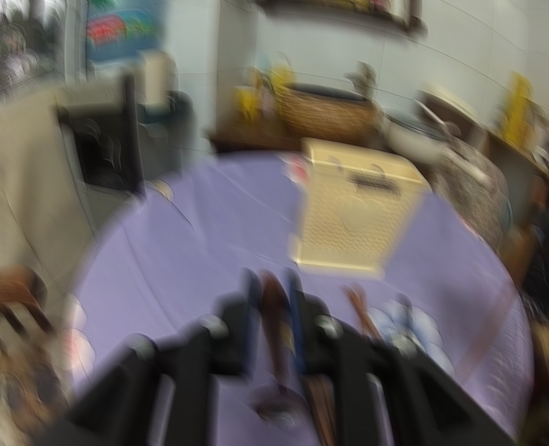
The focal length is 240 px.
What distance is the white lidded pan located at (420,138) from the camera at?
about 62.1 centimeters
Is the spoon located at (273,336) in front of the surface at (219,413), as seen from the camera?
yes
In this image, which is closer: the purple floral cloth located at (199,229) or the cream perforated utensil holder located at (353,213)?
the cream perforated utensil holder
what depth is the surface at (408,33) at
about 71.4 centimeters
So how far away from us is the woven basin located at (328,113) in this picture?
about 68.1 centimeters
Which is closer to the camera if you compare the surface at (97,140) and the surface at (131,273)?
the surface at (131,273)
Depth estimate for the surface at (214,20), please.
about 57.1 centimeters
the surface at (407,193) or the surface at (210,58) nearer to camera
the surface at (407,193)
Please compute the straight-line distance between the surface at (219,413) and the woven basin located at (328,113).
about 75.6 centimeters
